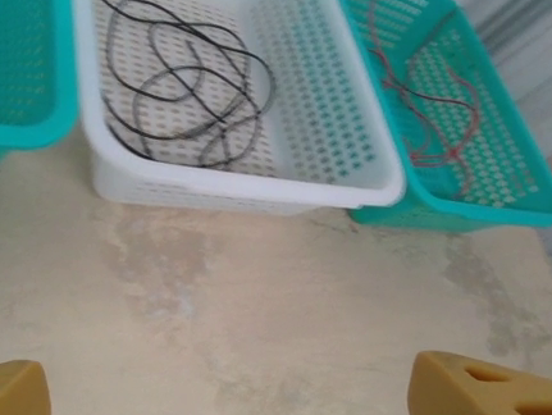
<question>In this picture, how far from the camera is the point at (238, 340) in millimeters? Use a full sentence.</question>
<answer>Measured from the camera, the point at (238, 340) is 385 millimeters away.</answer>
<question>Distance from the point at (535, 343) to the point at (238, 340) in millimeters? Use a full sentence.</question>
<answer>The segment joining the point at (238, 340) and the point at (535, 343) has a length of 404 millimeters.</answer>
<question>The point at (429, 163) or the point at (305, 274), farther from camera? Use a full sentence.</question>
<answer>Between the point at (429, 163) and the point at (305, 274), the greater distance from the camera belongs to the point at (429, 163).</answer>
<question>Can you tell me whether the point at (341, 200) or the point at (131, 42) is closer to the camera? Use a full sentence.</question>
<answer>Of the point at (131, 42) and the point at (341, 200), the one nearer the lens is the point at (341, 200).</answer>
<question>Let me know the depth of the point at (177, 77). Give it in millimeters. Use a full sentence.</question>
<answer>In this image, the depth of the point at (177, 77) is roughly 462 millimeters.</answer>
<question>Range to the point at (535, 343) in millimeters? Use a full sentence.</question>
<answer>In camera coordinates, the point at (535, 343) has a depth of 614 millimeters.</answer>
